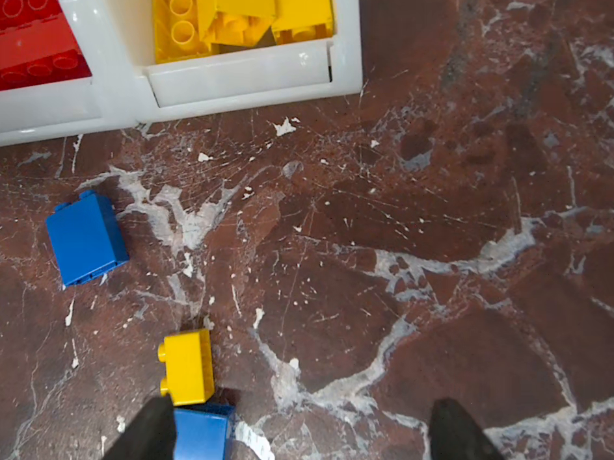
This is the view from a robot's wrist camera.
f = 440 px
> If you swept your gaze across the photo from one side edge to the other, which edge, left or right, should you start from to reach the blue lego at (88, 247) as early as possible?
left
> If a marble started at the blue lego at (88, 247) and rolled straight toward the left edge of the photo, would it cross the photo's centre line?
no
